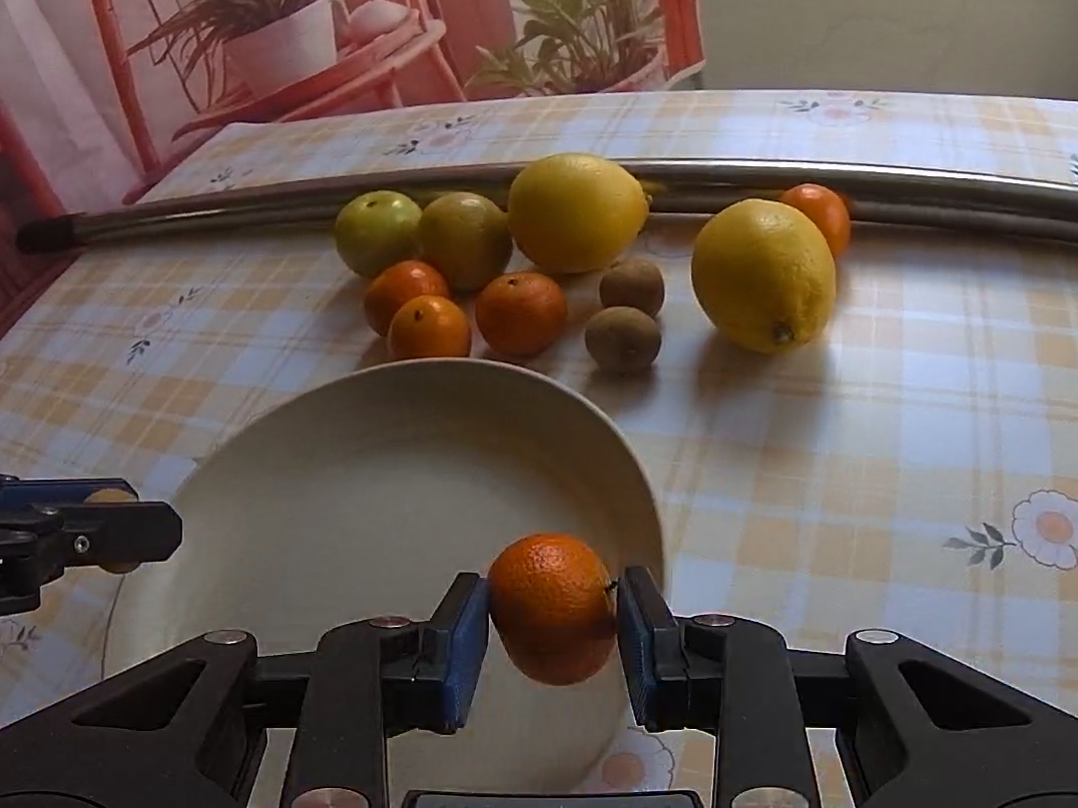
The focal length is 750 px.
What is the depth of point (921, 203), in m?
0.307
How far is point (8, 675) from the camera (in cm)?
25.6
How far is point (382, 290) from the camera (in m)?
0.329
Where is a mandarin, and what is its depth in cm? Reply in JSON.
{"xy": [550, 619], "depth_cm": 13.2}
